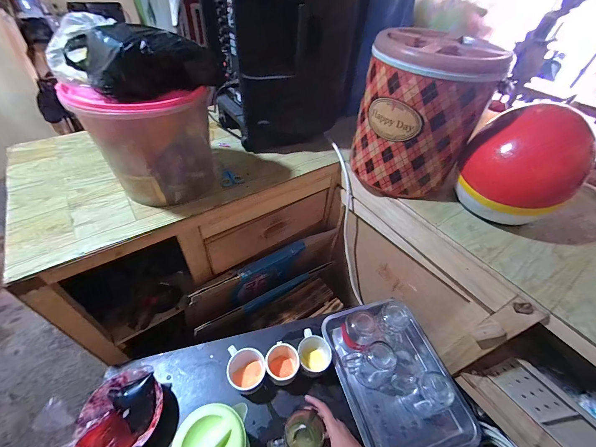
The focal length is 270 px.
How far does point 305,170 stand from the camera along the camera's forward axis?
0.758 metres

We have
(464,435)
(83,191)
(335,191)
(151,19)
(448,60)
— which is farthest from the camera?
(151,19)

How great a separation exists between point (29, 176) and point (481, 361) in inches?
50.06

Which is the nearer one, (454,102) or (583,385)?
(454,102)

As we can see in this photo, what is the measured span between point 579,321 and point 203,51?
0.854 metres

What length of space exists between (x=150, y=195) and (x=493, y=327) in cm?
80.6

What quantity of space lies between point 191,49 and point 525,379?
1040 millimetres

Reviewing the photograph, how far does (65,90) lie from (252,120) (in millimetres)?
395

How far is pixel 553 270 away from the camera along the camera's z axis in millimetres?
559

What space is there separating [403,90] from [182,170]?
1.617 feet

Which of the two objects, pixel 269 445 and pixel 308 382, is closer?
pixel 269 445

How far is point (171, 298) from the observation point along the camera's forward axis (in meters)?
0.839

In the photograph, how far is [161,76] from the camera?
47.4 cm

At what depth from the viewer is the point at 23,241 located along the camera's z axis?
0.517m

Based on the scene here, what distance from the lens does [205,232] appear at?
66.5 cm

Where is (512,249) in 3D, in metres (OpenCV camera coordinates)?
(0.465, 0.056, 0.577)

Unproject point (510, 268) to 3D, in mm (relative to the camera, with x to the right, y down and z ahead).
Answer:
(451, 96, 563)

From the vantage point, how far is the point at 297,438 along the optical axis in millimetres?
558

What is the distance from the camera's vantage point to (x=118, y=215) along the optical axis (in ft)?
1.941

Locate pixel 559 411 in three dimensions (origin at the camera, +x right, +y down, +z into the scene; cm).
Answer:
(59.9, 42.9, 60.8)

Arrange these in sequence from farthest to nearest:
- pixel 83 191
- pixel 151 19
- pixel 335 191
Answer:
pixel 151 19
pixel 335 191
pixel 83 191

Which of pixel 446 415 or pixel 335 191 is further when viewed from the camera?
pixel 335 191

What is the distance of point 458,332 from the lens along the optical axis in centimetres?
70.9
